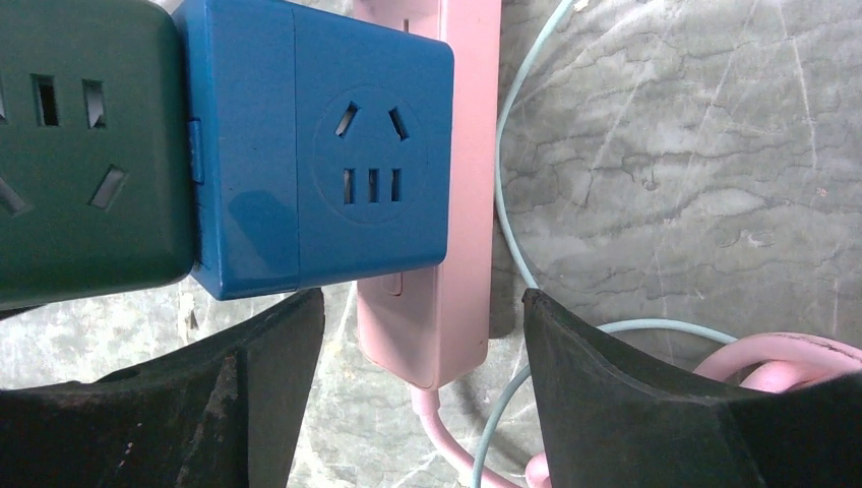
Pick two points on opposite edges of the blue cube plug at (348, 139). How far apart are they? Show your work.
Physical size ≈ 6.1 cm
Edge pixels: (191, 150), (450, 132)
Size in pixels = √((450 - 191)² + (150 - 132)²) = 260 px
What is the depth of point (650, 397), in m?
0.06
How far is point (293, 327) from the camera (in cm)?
11.6
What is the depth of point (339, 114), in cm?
9.7
